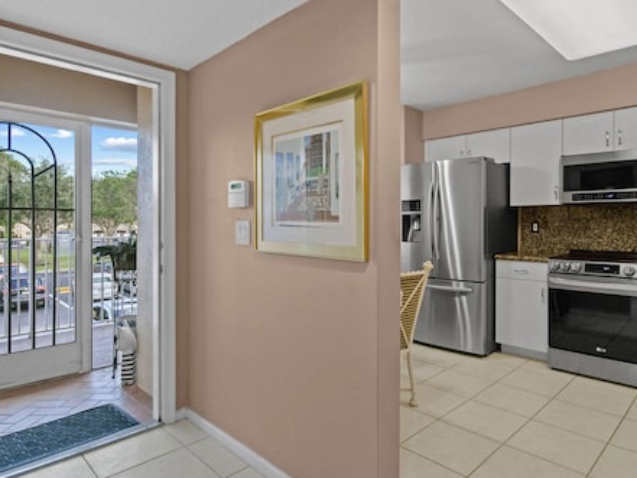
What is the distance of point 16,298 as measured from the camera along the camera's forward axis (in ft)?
11.1

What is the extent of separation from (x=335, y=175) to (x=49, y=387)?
10.00 ft

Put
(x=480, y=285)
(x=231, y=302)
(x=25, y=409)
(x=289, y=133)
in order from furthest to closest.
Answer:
(x=480, y=285) > (x=25, y=409) > (x=231, y=302) > (x=289, y=133)

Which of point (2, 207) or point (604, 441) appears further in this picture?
point (2, 207)

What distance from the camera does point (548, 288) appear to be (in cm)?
353

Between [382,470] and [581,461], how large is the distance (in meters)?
1.30

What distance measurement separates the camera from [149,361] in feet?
10.6

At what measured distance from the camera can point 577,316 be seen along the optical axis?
132 inches

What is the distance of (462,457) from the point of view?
7.39 feet

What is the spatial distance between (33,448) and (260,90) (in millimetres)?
2414

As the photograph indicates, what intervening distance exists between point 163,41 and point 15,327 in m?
2.55

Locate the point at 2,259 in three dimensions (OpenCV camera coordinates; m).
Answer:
(-2.41, 0.15, 3.32)

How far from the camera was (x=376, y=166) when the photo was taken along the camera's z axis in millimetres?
1628

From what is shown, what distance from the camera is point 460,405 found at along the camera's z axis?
287 cm

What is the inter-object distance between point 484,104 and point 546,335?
231 cm

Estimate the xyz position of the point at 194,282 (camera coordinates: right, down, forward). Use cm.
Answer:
(-82, 29, 281)

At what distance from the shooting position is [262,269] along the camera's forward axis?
2.23 meters

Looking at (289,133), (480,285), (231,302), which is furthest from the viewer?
(480,285)

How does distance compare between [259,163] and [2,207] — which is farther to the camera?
[2,207]

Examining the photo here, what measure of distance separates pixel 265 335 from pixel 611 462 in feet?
6.45

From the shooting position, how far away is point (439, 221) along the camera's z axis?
13.1ft

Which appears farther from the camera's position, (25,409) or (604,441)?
(25,409)

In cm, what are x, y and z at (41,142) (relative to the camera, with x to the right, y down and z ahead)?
(-219, -77, 342)
